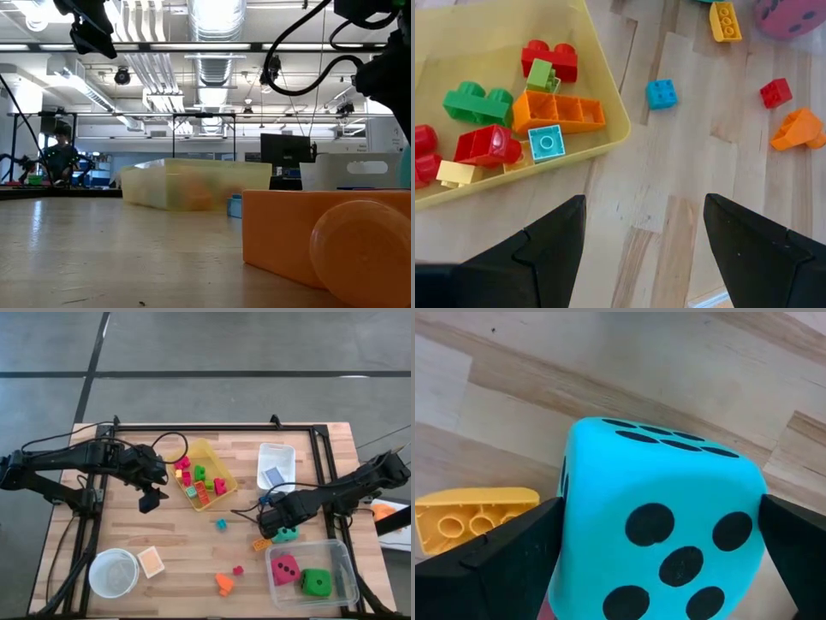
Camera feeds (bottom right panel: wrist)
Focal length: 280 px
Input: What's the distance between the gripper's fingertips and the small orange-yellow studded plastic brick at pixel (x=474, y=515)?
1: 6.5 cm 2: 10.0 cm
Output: 2: 10.0 cm
